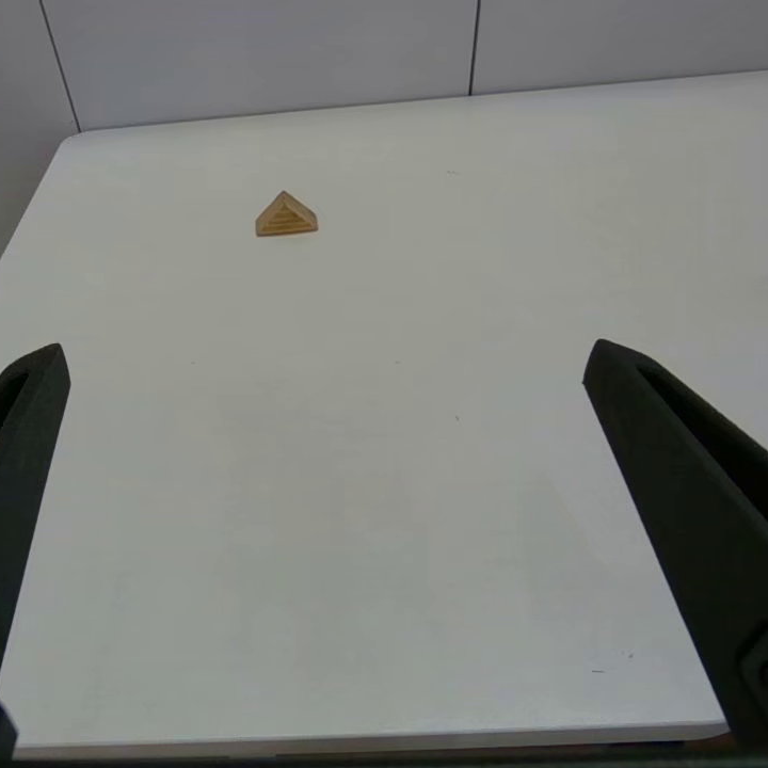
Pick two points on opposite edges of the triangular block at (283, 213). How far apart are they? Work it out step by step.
Real span: about 4.2 cm
Edges: (258, 215), (312, 211)
Span in pixels = sqrt((312 - 258)^2 + (215 - 211)^2) = 54 px
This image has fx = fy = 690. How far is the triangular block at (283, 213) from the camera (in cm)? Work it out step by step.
Depth = focal length * real span / span in pixels = 690 * 4.2 / 54 = 53.7 cm
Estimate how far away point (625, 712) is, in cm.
26.6
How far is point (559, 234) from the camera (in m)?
0.499
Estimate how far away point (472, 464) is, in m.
0.359
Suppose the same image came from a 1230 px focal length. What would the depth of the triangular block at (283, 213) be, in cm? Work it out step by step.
Depth = focal length * real span / span in pixels = 1230 * 4.2 / 54 = 95.7 cm
